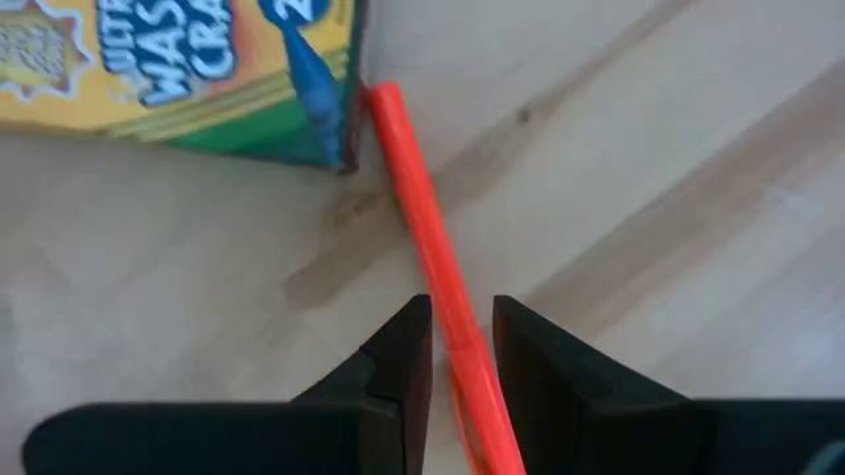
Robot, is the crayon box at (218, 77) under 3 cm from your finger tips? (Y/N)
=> N
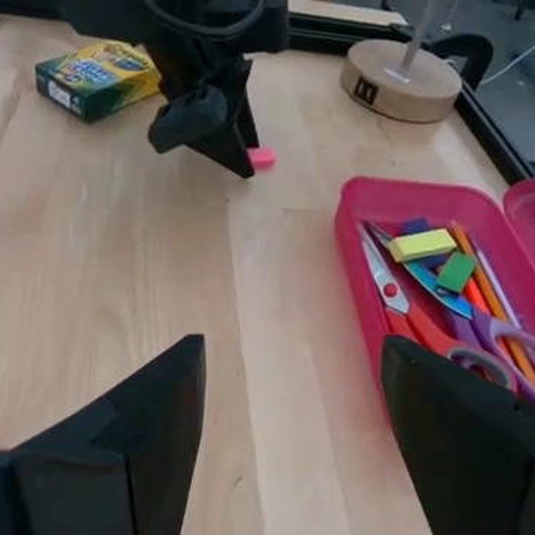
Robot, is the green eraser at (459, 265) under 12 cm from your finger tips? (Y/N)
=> N
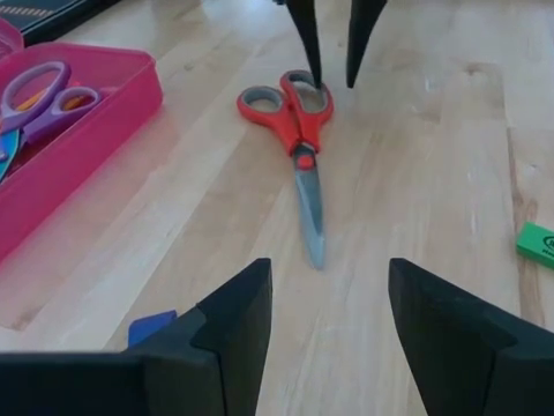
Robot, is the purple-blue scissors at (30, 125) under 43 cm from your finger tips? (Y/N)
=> Y
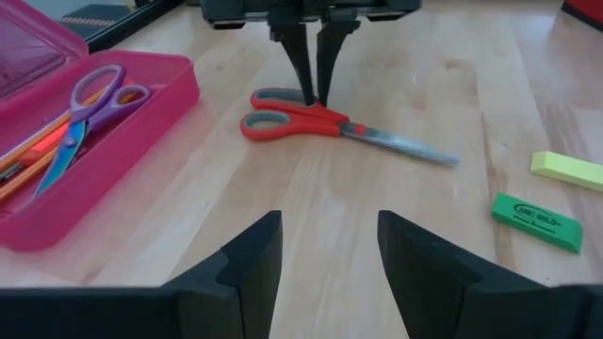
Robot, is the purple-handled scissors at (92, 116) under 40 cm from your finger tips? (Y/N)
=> Y
